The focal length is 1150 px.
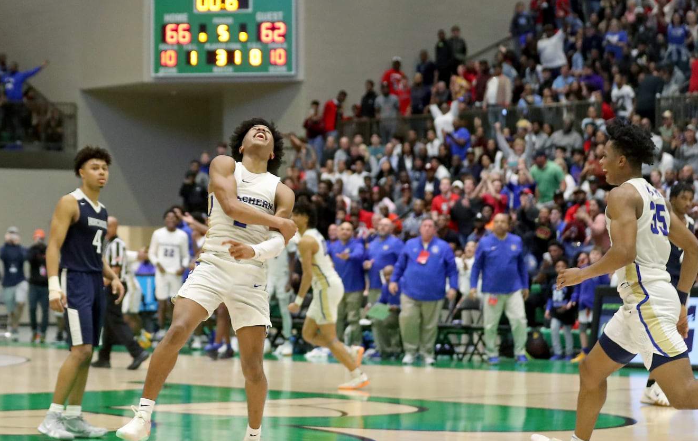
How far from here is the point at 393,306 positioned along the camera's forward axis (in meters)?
17.4

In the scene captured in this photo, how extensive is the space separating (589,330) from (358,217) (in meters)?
5.17

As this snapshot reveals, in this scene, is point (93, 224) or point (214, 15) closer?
point (93, 224)

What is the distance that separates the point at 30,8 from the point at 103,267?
22829 mm

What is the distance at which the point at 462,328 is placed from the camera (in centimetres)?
1712

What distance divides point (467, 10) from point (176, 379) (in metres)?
17.8

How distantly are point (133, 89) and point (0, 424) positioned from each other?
66.2 feet

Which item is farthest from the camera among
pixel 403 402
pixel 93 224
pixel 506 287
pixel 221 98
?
pixel 221 98

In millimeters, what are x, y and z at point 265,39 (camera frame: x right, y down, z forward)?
(-1851, -3994, 25461)

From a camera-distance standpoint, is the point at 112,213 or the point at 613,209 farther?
the point at 112,213

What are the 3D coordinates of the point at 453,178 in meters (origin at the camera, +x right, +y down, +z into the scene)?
(1.95, -0.79, 21.35)

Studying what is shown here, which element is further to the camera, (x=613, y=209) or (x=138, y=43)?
(x=138, y=43)

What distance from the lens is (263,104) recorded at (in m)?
27.3

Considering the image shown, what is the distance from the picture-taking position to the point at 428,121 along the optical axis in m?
23.7

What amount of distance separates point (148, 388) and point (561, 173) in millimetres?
13938

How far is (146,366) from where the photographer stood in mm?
15211

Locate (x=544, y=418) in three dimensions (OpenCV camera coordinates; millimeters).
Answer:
(1630, 1646, 9557)

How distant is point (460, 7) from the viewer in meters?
28.5

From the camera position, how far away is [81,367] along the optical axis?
8.12 meters

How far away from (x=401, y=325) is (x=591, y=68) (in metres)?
8.50

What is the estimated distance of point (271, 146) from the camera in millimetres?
6784

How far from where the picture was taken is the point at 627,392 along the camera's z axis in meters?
12.0

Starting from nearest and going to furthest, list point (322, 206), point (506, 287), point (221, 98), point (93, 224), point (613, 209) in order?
1. point (613, 209)
2. point (93, 224)
3. point (506, 287)
4. point (322, 206)
5. point (221, 98)
